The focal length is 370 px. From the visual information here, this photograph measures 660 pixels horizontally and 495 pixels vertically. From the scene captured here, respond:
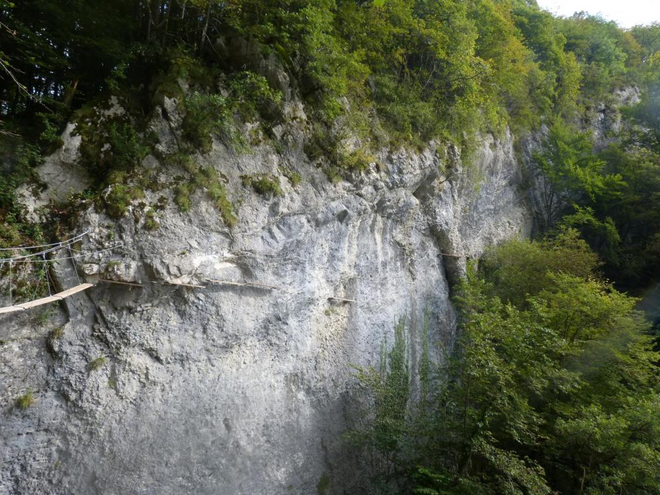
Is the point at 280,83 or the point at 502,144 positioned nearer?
the point at 280,83

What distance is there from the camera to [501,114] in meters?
15.7

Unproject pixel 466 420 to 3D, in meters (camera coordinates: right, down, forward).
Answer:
(2.75, 3.47, 7.38)

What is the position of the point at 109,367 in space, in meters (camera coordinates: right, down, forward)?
(-3.74, 2.03, 6.22)

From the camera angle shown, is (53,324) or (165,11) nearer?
(53,324)

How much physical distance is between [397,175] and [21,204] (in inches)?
336

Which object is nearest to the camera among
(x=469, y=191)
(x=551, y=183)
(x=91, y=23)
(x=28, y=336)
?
(x=28, y=336)

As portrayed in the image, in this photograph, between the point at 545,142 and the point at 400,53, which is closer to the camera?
the point at 400,53

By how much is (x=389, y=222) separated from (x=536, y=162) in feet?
35.9

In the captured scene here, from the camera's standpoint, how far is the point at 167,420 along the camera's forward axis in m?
6.43

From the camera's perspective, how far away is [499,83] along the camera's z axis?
45.8 ft

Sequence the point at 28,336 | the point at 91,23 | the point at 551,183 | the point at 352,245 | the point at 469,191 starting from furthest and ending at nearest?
the point at 551,183, the point at 469,191, the point at 352,245, the point at 91,23, the point at 28,336

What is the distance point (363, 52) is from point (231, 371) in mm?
8847

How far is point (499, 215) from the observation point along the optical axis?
16141 mm

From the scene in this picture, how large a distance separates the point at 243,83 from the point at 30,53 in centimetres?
384

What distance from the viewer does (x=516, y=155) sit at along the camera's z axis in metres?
17.2

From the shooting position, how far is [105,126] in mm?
7156

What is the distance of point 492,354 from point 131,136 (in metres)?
8.18

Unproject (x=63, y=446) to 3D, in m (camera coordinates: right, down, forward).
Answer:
(-4.13, 3.08, 5.68)

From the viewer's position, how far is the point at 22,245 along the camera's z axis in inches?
229

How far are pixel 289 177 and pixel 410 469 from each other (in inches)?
267

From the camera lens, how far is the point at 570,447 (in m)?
7.43

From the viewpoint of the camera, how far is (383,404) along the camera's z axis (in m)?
8.48
